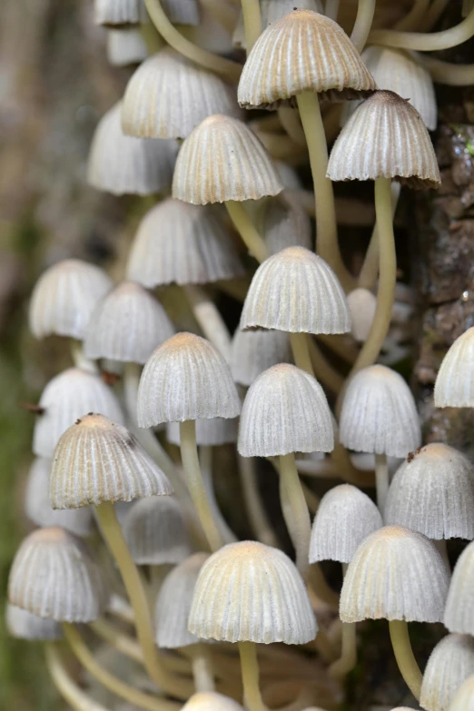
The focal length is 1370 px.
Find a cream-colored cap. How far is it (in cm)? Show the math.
Location: (251, 597)
Opposite edges: (196, 585), (312, 611)
Size in pixels = √((312 - 196)² + (611 - 585)²) = 119 px
True size ≈ 1.1 cm
Depth = focal length · true size / size in pixels = 1370 · 1.1 / 119 = 12.7 cm
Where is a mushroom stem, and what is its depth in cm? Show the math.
Location: (321, 186)
Opposite edges: (307, 92), (347, 290)
Size in pixels = √((347 - 307)² + (290 - 92)²) = 202 px
True size ≈ 2.0 cm
Depth = focal length · true size / size in pixels = 1370 · 2.0 / 202 = 13.6 cm
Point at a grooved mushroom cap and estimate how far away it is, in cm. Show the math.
Location: (302, 63)
Opposite edges: (242, 70), (359, 57)
Size in pixels = √((359 - 242)² + (70 - 57)²) = 118 px
True size ≈ 1.1 cm
Depth = focal length · true size / size in pixels = 1370 · 1.1 / 118 = 12.8 cm
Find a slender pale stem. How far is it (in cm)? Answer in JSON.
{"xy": [405, 656], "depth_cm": 12.8}
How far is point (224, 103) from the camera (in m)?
0.146
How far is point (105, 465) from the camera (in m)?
0.129
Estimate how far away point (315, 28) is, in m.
0.126
